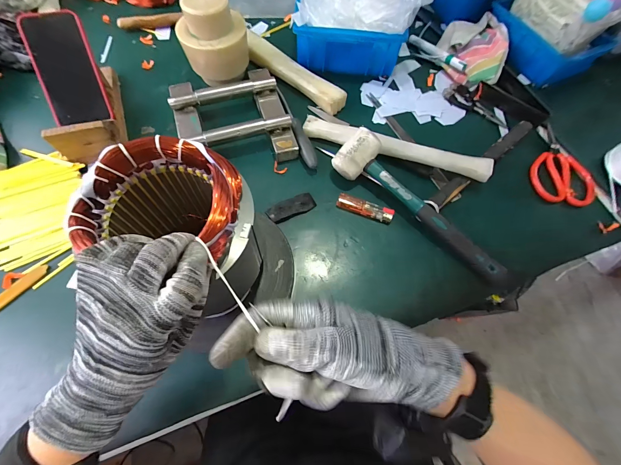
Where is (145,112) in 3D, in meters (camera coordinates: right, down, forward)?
(-0.295, -0.214, 0.501)

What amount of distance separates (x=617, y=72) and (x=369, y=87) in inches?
18.77

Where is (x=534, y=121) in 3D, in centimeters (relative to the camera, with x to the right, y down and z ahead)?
(38.2, -18.9, 47.7)

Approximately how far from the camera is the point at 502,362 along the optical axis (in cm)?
99.0

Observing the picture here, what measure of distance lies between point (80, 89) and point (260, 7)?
0.42m

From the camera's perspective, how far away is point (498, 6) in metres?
0.54

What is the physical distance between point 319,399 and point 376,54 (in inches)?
21.60

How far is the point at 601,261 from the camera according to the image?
1.19m

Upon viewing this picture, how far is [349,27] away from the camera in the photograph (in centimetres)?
48.2

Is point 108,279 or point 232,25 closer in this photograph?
point 108,279

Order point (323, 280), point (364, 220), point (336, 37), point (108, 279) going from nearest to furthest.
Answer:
point (108, 279) → point (323, 280) → point (364, 220) → point (336, 37)

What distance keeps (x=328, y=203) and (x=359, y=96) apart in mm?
239

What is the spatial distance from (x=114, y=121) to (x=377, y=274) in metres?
0.48

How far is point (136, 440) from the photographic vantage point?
312 mm

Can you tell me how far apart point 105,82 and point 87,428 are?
1.704 ft

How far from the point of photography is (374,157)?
1.377 feet

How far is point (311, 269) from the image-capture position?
392mm

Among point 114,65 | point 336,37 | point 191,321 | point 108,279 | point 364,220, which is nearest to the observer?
point 108,279

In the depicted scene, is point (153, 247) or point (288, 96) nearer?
point (153, 247)

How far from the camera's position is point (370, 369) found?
178 mm

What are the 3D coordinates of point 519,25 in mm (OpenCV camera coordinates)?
(387, -383, 518)

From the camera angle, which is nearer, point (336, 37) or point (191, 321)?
point (191, 321)

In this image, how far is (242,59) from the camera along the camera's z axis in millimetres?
495
